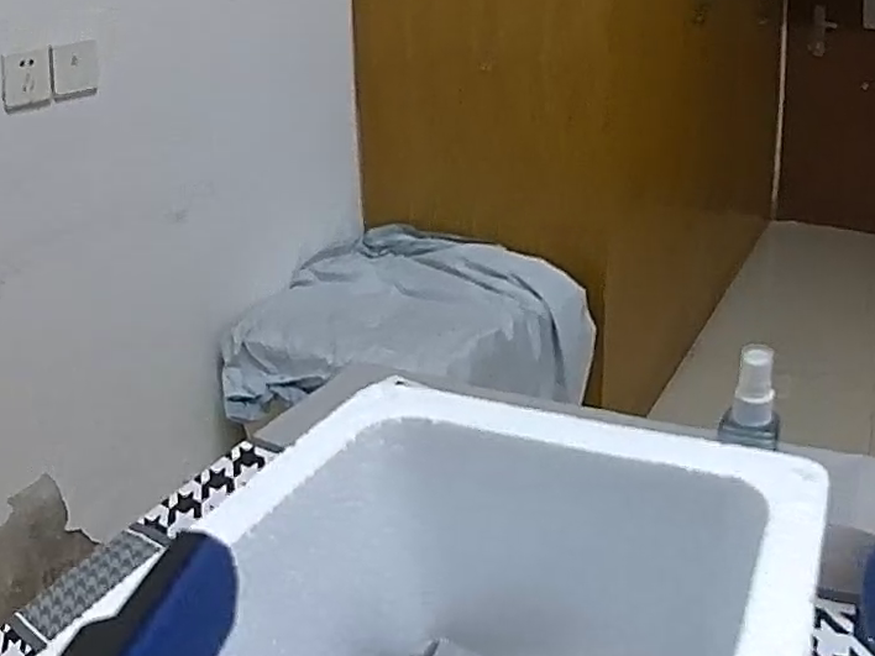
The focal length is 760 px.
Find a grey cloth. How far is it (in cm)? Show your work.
Position in the image: (412, 302)
Opposite edges: (233, 328), (587, 308)
Span in pixels = sqrt((587 - 233)**2 + (328 - 308)**2) = 355 px
Real span ~ 68.6 cm
Depth = focal length * real span / span in pixels = 760 * 68.6 / 355 = 146.9 cm
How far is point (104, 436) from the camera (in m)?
1.13
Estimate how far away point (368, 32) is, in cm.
154.5
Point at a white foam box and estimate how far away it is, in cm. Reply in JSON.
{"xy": [618, 563], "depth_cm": 25.8}
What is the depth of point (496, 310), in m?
1.37
